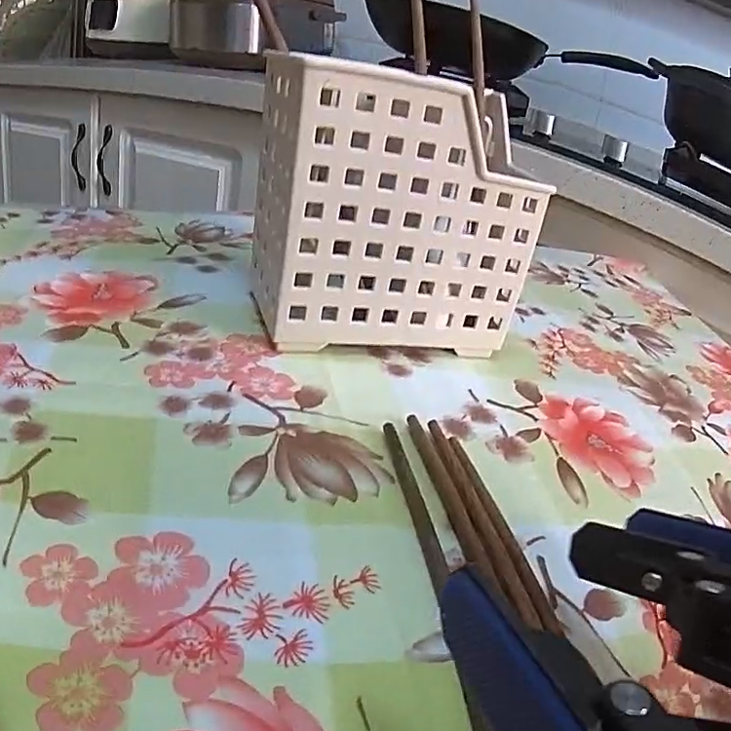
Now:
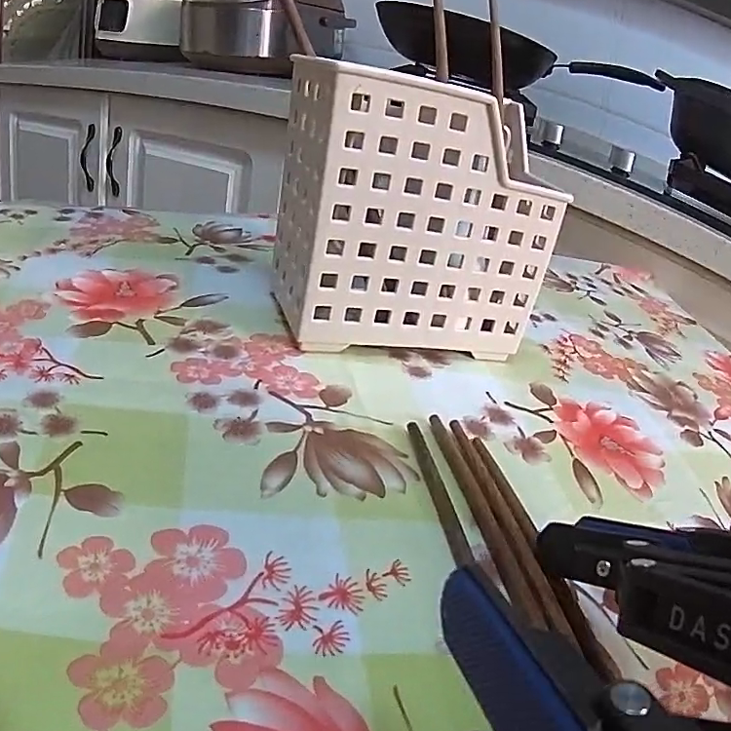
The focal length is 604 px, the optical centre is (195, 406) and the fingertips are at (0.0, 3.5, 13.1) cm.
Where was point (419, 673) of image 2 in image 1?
[386, 682]
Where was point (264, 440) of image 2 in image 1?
[235, 443]
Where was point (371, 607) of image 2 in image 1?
[337, 615]
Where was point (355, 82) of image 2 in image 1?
[323, 77]
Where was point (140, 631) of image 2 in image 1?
[100, 639]
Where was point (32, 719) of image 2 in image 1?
out of view
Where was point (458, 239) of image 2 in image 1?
[436, 234]
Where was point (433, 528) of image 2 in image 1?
[406, 533]
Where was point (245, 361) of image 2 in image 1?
[220, 362]
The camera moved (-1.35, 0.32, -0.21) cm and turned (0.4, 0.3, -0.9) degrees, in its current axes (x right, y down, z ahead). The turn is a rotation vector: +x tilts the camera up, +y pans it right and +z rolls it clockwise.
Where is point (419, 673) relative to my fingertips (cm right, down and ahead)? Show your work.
In image 1: (386, 682)
Lens distortion: too large to triangulate
Depth by eye ~ 15.9 cm
Right of the camera ~ 6.7 cm
Down from the camera ~ 8.0 cm
From the fingertips = (right, down, depth) - fingertips = (6.7, 8.0, 15.9) - (0.0, 3.5, 13.1) = (6.7, 4.5, 2.8) cm
Would closing now pinch that exact spot? no
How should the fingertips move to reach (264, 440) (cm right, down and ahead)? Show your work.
In image 1: (235, 443)
Lens distortion: small
Without the rotation = (235, 443) rotated by (-0.4, -0.3, 0.9) degrees = (231, 448)
Shift in x = 231 - 264 = -33 px
Pixels from centre = 231 - 195 = 36 px
Depth = (focal length * move right - pixels from centre * move ahead) / shift = (604 * (-1.35) - 36 * (-0.21)) / (-33) = (-815.4 - (-7.56)) / (-33) = -807.84 / (-33) = 24.5 cm
Right of the camera = (x - centre x) * depth / focal length = (264 - 195) * 24.5 / 604 = 2.8 cm
Down from the camera = (y - centre y) * depth / focal length = (440 - 406) * 24.5 / 604 = 1.4 cm
From the fingertips = (right, down, depth) - fingertips = (2.8, 1.4, 24.5) - (0.0, 3.5, 13.1) = (2.8, -2.1, 11.4) cm
Would closing now pinch that exact spot? no
